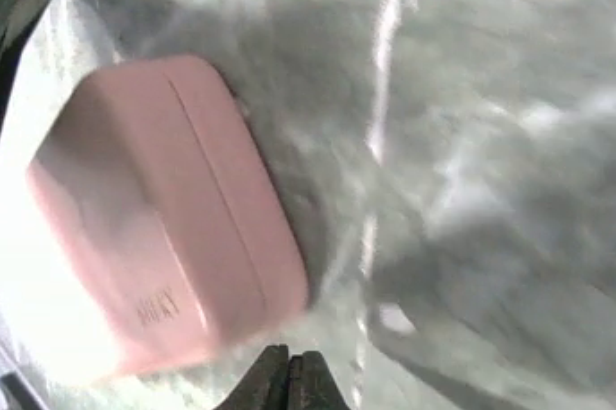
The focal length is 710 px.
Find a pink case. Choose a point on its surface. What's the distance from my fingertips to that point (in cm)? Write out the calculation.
Where the fingertips would meet: at (306, 355), depth: about 14.9 cm
Pink case: at (151, 187), depth: about 14.8 cm
Forward = object depth - fingertip depth = 14.8 - 14.9 = -0.1 cm
Right of the fingertips: about -3.3 cm
Down from the fingertips: about -3.5 cm
Straight-line distance = sqrt(forward^2 + right^2 + down^2) = sqrt((-0.1)^2 + (-3.3)^2 + (-3.5)^2) = 4.8 cm
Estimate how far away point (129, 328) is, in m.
0.18
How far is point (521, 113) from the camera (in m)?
0.10
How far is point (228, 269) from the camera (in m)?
0.15
